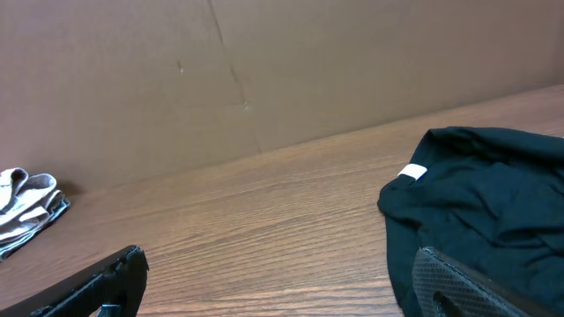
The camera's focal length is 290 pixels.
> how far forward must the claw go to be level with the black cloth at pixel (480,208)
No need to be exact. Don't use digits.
seventeen centimetres
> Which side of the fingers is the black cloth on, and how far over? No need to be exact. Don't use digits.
twenty centimetres right
